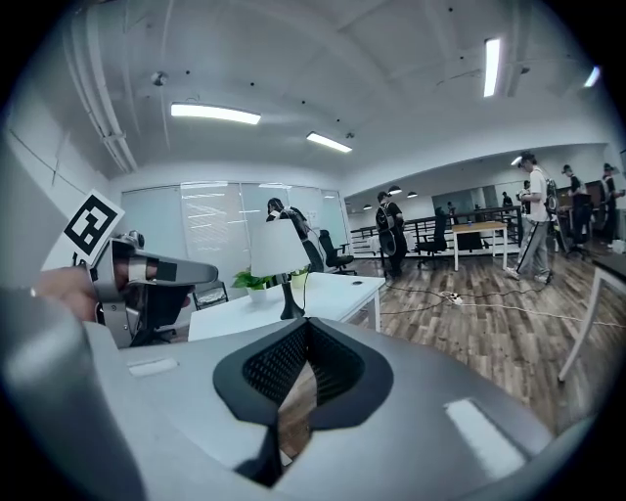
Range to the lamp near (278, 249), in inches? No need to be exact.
Around 18 inches
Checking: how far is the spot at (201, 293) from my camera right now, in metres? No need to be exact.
Around 1.89 metres
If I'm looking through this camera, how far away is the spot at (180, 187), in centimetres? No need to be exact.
Around 186 centimetres
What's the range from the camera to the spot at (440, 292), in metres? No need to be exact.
Around 1.58 metres
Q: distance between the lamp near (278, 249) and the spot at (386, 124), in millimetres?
Around 4136 millimetres
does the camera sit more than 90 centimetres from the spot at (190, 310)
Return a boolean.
True
